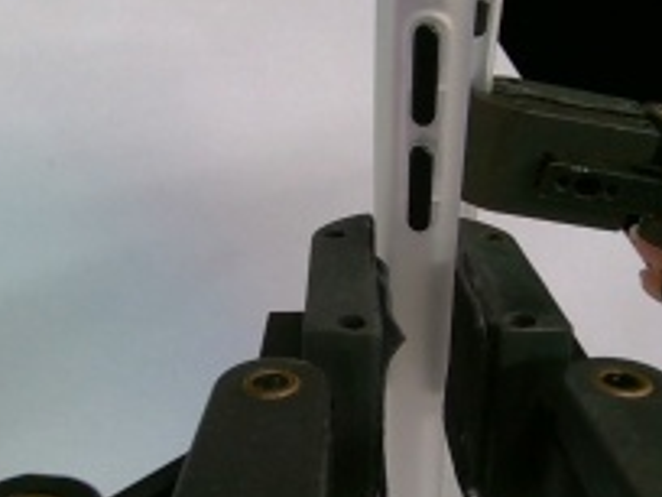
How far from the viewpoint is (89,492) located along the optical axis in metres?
0.062

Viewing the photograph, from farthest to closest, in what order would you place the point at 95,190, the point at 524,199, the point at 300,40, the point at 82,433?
the point at 300,40 → the point at 95,190 → the point at 82,433 → the point at 524,199

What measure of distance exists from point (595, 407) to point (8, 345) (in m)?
0.166

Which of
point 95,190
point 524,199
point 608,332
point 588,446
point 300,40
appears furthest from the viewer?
point 608,332

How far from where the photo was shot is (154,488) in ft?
0.232

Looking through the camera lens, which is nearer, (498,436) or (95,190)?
(498,436)

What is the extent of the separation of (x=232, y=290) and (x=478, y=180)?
12.2 centimetres

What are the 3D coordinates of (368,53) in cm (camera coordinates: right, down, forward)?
(2.1, -10.8, 39.8)

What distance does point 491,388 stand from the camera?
84 mm

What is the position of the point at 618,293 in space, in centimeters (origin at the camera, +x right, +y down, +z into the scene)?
(19.5, 3.1, 46.9)

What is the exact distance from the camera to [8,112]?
0.226 metres

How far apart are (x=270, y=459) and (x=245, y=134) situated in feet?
0.798

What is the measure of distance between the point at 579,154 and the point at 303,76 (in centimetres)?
21.4

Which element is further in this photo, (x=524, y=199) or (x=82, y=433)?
(x=82, y=433)

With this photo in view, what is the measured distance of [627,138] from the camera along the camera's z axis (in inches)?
5.89

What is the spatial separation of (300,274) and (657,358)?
0.983 feet

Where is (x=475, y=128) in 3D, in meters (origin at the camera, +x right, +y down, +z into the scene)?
(0.031, -0.025, 0.148)

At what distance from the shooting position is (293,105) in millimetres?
328

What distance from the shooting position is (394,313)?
0.101 m

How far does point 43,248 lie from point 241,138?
10.6cm

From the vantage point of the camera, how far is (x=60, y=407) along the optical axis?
19.2 centimetres

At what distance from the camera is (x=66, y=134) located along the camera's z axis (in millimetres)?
236
